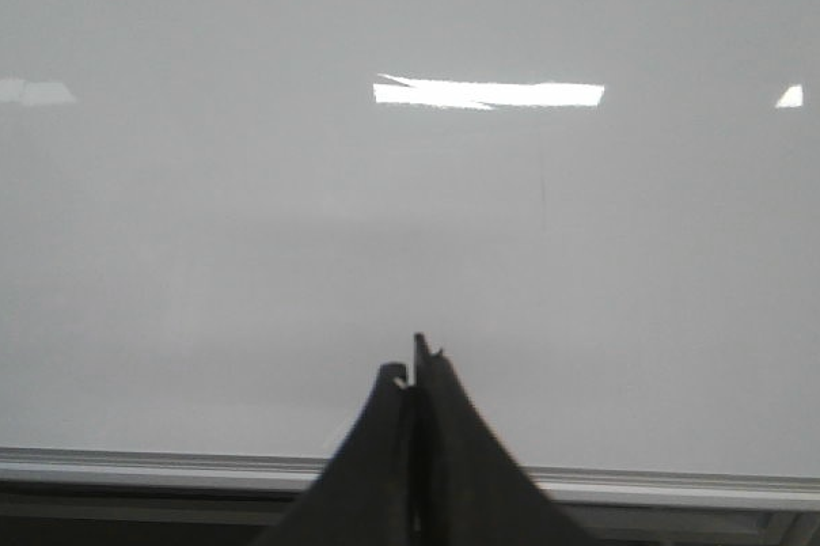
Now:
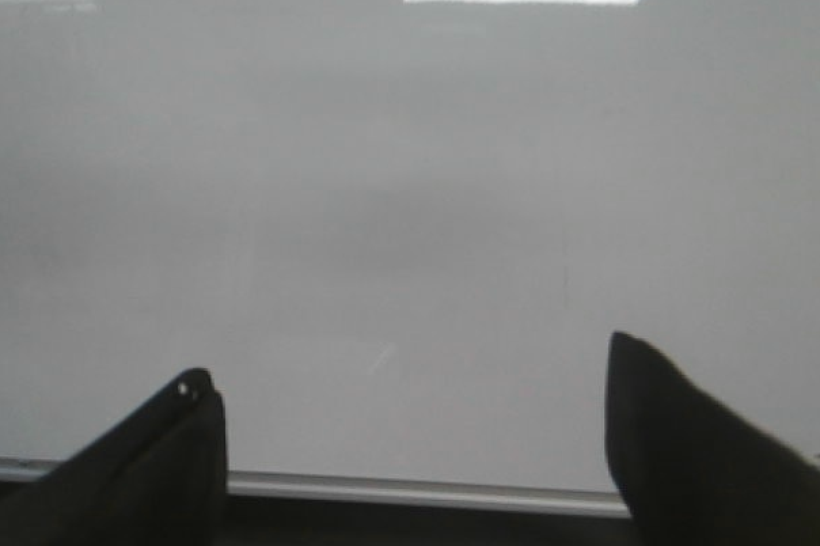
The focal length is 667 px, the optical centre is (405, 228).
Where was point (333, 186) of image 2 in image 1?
[280, 87]
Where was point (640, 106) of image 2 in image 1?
out of view
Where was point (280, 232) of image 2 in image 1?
[218, 142]
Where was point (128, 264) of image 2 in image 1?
[39, 183]
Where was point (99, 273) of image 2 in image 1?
[5, 195]
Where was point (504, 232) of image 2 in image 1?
[472, 140]
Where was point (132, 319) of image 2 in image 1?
[39, 253]
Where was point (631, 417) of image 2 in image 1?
on the gripper
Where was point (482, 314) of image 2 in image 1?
[449, 239]
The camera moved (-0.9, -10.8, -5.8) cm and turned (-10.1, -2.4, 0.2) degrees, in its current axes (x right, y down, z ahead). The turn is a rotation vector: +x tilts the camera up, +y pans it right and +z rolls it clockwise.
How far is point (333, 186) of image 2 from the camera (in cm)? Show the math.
Match in image 1: (280, 87)
Lens distortion: small
Corrected for the turn = (280, 87) rotated by (10.1, 2.4, -0.2) degrees = (302, -40)
Parallax in y = -40 - 186 = -226 px
Pixels from centre = -40 - 228 = -268 px
Depth = (focal length * move down - pixels from centre * move ahead) / parallax = (667 * (-10.8) - (-268) * (-5.8)) / (-226) = (-7203.6 - 1554.4) / (-226) = -8758 / (-226) = 38.8 cm
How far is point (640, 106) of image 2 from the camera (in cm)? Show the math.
Match in image 1: out of view, so can't triangulate
Depth: about 36.4 cm
